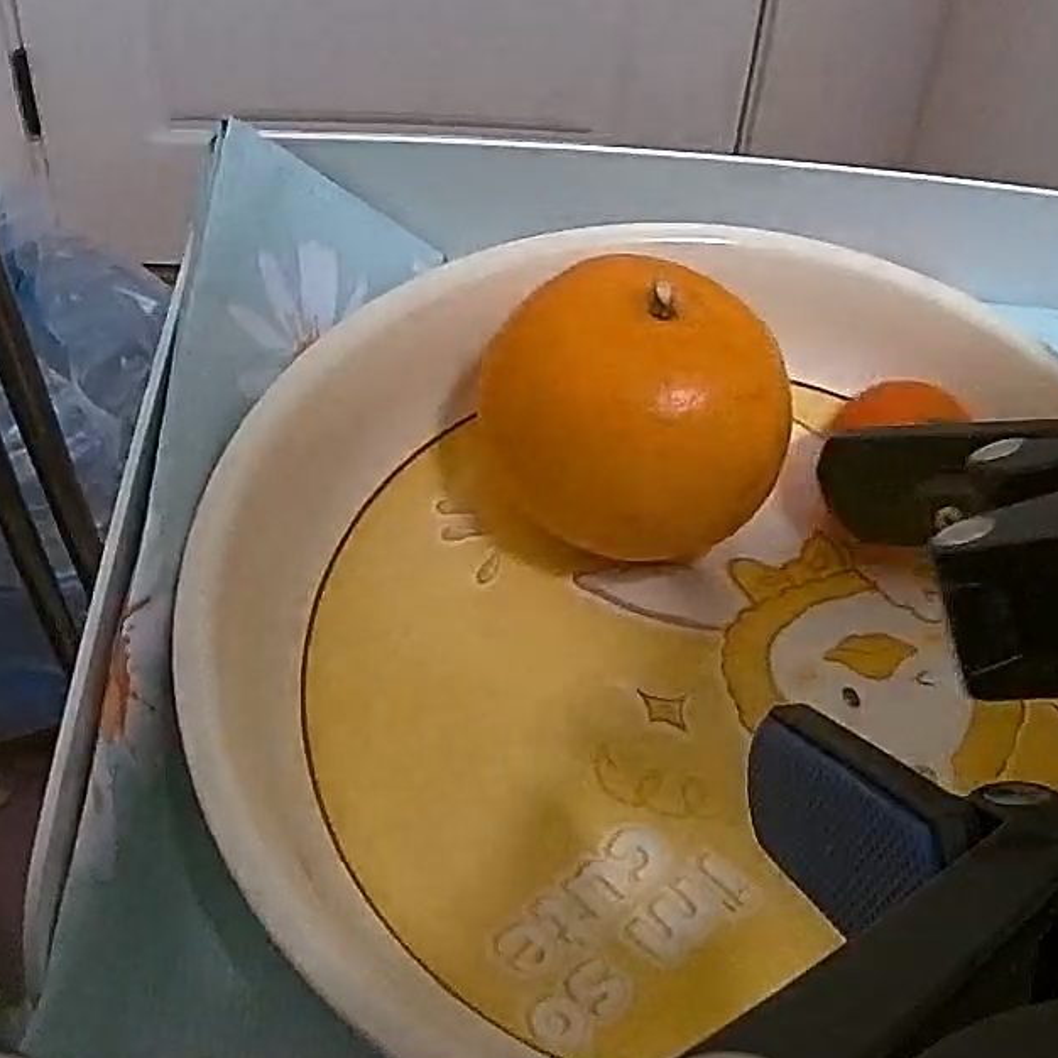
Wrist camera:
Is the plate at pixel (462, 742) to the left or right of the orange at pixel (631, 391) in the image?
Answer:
Left
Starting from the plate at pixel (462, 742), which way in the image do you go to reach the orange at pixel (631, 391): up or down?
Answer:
Up
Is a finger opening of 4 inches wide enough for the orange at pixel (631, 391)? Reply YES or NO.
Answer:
YES
